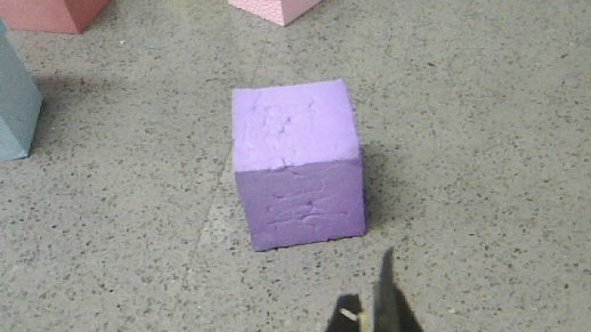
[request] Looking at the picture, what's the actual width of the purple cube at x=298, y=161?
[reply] Close to 0.056 m.
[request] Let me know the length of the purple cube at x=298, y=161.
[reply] 0.080 m, roughly.
